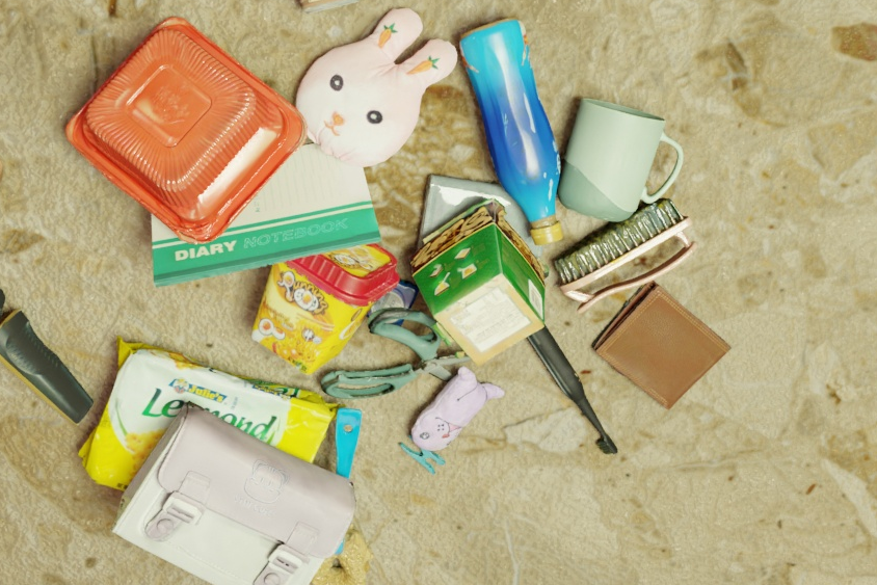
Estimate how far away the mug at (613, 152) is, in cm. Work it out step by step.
Edge pixels: (566, 145), (677, 176)
True size ≈ 11.4 cm
Size in pixels = √((677 - 566)² + (176 - 145)²) = 115 px
Focal length ≈ 950 px
Depth = focal length × true size / size in pixels = 950 × 11.4 / 115 = 94.2 cm
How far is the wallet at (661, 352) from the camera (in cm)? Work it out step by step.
Edge pixels: (618, 311), (698, 380)
True size ≈ 11.5 cm
Size in pixels = √((698 - 618)² + (380 - 311)²) = 106 px
Depth = focal length × true size / size in pixels = 950 × 11.5 / 106 = 103.1 cm
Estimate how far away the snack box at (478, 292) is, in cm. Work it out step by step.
Edge pixels: (444, 225), (519, 340)
True size ≈ 13.4 cm
Size in pixels = √((519 - 444)² + (340 - 225)²) = 137 px
Depth = focal length × true size / size in pixels = 950 × 13.4 / 137 = 92.9 cm
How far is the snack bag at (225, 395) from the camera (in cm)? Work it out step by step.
Edge pixels: (105, 403), (312, 462)
True size ≈ 22.6 cm
Size in pixels = √((312 - 105)² + (462 - 403)²) = 215 px
Depth = focal length × true size / size in pixels = 950 × 22.6 / 215 = 99.9 cm
